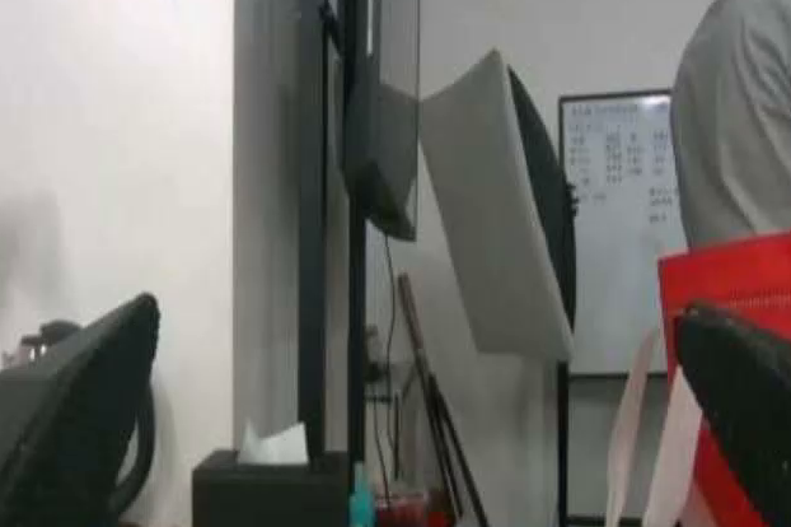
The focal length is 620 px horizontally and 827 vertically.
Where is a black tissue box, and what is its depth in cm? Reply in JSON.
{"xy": [258, 513], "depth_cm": 81.0}
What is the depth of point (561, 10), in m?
3.096
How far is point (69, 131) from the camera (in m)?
0.961
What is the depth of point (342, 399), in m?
1.614
